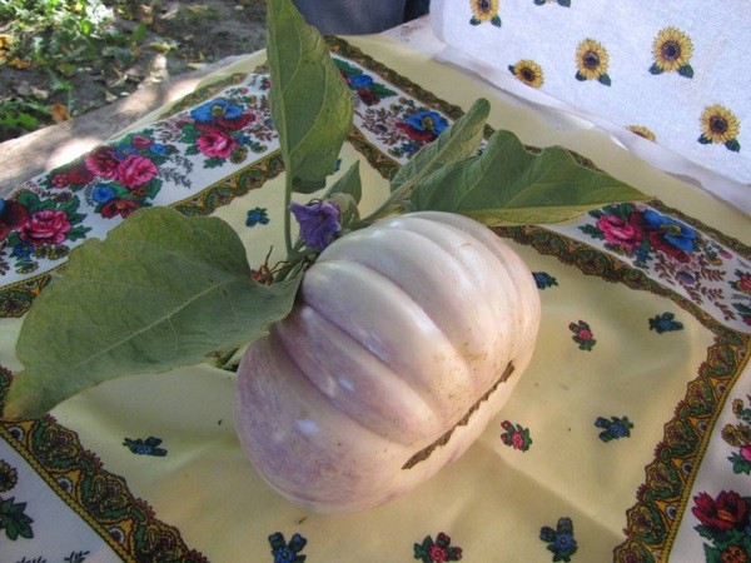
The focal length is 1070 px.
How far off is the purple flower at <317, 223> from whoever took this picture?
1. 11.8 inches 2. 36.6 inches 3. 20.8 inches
3
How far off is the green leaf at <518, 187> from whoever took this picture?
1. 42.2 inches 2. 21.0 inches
2
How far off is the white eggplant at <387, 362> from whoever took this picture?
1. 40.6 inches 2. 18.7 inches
2
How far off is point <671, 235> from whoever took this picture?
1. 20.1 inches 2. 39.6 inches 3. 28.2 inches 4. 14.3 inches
3
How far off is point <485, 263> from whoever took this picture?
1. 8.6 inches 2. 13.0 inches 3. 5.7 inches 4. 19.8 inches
4
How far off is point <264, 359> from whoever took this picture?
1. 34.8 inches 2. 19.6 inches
2
